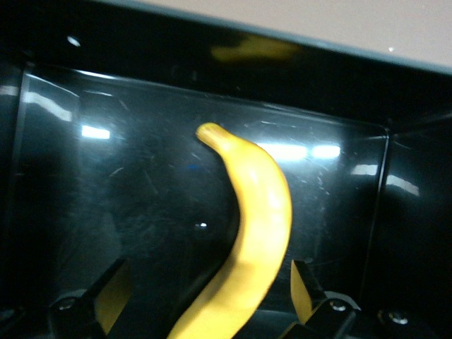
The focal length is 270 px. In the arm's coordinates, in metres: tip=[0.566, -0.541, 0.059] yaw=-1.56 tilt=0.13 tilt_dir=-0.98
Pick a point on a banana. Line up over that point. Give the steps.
Banana: pixel (231, 296)
Where the gripper would land: (208, 247)
Gap right in the picture ≈ 0.014 m
Gap up in the picture ≈ -0.023 m
Picture right, in the arm's axes = (cos(yaw), sin(yaw)) = (cos(-1.56), sin(-1.56)) = (0.011, -1.000)
Picture up, in the arm's axes = (-sin(yaw), cos(yaw)) = (1.000, 0.011)
Move = gap right × picture right + gap up × picture up = 0.014 × (0.011, -1.000) + (-0.023) × (1.000, 0.011) = (-0.023, -0.014) m
Target = tip + move = (0.566, -0.541) + (-0.023, -0.014) = (0.543, -0.555) m
Length of the move = √((-0.023)² + (-0.014)²) = 0.027 m
Lined up already (within 0.02 m)? 0.027 ≥ 0.02, so no
